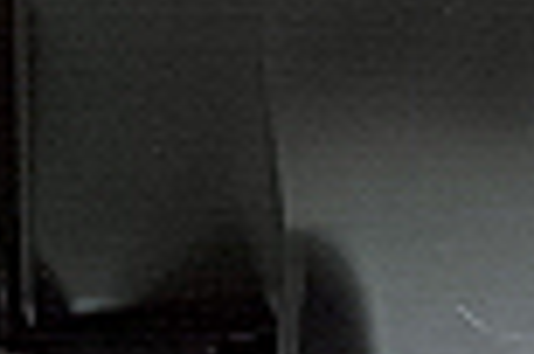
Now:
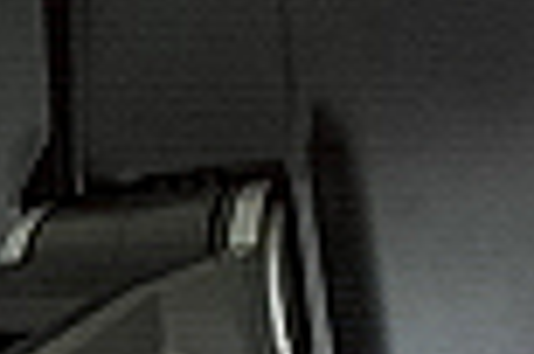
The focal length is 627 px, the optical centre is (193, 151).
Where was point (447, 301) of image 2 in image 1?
out of view
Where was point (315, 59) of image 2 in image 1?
[311, 196]
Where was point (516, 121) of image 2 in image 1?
out of view
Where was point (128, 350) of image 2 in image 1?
out of view
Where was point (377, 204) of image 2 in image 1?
out of view
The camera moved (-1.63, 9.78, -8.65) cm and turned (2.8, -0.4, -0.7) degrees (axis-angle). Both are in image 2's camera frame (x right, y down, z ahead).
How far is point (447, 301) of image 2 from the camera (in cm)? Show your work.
Match in image 1: out of view, so can't triangulate
Estimated depth ≈ 36.9 cm
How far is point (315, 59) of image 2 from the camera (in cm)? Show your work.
Match in image 1: (311, 196)
Lens distortion: small
Without the rotation = (311, 196) rotated by (-2.8, 0.4, 0.7) degrees = (315, 228)
Shift in y = 228 − 59 = 169 px
Pixels from centre = 228 − 151 = 77 px
Depth = (focal length × move down − pixels from centre × move ahead) / shift = (627 × 9.78 − 77 × (-8.65)) / 169 = (6132.06 − (-666.05)) / 169 = 6798.11 / 169 = 40.2 cm
